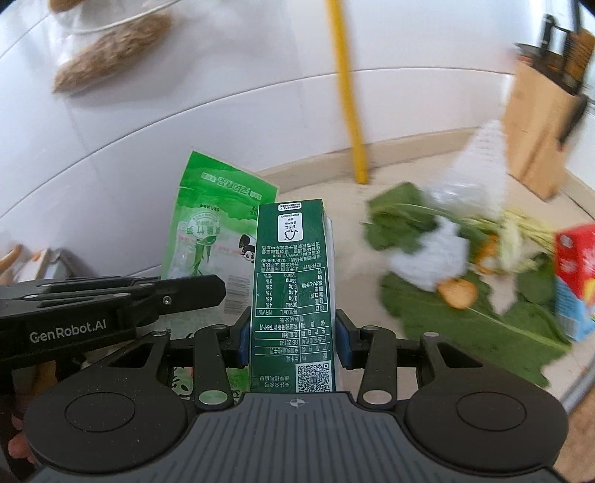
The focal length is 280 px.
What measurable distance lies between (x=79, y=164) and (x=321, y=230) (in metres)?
0.419

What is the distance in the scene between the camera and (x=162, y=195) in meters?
0.413

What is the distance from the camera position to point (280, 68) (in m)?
0.332

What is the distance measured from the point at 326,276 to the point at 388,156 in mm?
399

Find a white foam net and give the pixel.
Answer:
[483,167]

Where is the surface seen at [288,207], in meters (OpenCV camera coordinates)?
(-0.005, -0.025, 0.158)

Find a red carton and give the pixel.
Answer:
(575, 275)

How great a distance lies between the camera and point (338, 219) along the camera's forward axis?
15.01 inches

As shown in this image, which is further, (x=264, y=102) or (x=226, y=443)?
(x=264, y=102)

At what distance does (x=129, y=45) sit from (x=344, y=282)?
15.25 inches

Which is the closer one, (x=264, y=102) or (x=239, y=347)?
(x=239, y=347)

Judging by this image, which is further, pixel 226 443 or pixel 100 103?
pixel 100 103

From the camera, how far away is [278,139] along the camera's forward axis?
40.6 centimetres

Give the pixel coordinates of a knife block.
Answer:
(539, 130)

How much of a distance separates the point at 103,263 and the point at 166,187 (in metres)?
0.222

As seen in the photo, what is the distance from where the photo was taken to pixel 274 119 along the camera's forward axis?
0.383 meters

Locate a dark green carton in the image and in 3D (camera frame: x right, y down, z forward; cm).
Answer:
(292, 294), at (-0.2, 2.0, 12.9)

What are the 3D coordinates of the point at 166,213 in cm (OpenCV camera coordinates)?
(-22.4, -6.5, 43.6)

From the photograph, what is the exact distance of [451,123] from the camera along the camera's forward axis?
0.451 meters

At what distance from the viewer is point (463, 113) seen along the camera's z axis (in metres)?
0.440

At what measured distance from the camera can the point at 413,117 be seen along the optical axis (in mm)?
429
